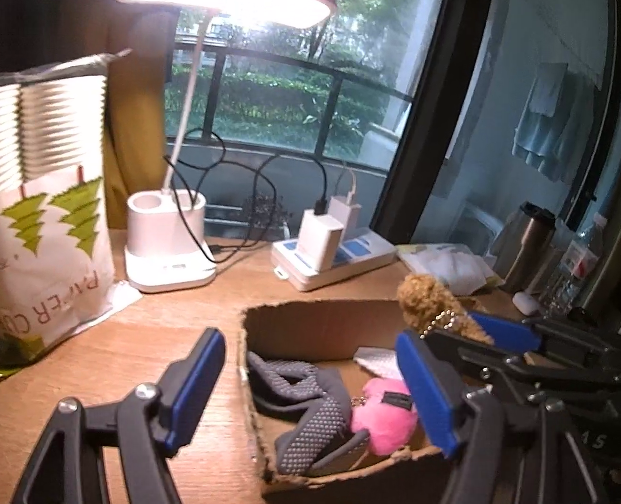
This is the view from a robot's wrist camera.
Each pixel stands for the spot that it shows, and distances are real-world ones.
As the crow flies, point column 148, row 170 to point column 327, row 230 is 21.8 cm.
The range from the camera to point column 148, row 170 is 29.3 cm.
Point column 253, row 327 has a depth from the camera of 20.9 cm.
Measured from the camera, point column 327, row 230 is 31.4 cm away.
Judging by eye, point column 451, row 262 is 43.1 cm from the camera.
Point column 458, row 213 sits 209.2 cm from the camera.
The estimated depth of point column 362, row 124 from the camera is 49.3 cm.
